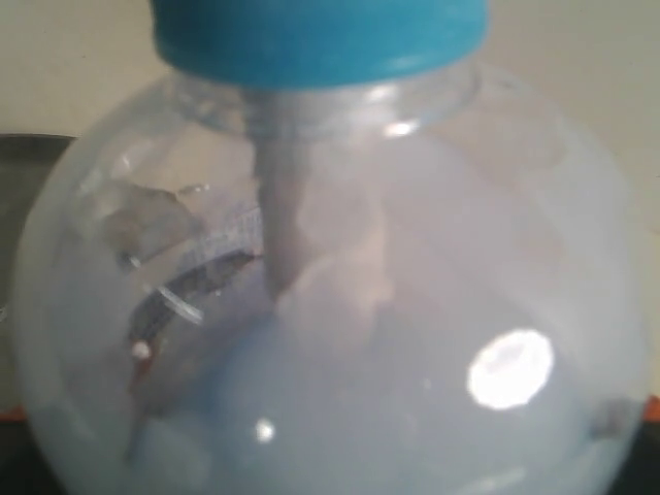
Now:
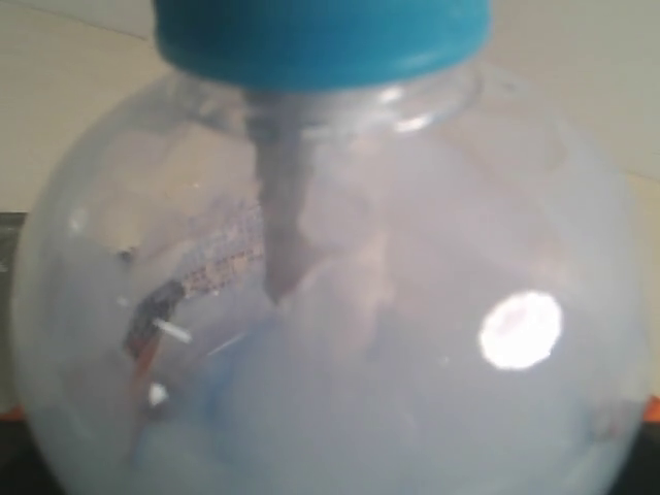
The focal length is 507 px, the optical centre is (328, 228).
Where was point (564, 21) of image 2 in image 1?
out of view
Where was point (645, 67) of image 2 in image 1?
out of view
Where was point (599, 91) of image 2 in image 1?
out of view
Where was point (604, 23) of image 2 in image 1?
out of view
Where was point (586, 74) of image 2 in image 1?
out of view
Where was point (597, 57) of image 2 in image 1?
out of view
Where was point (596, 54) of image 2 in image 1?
out of view
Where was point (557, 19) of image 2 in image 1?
out of view
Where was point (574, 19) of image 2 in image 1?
out of view
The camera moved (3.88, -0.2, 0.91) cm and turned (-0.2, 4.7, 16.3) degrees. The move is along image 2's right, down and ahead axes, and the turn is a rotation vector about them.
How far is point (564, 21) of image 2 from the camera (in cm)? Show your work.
Match in image 1: out of view, so can't triangulate
Depth by eye ≈ 37.9 cm
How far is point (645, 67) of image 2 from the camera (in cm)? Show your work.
Match in image 1: out of view, so can't triangulate
Depth by eye ≈ 37.6 cm
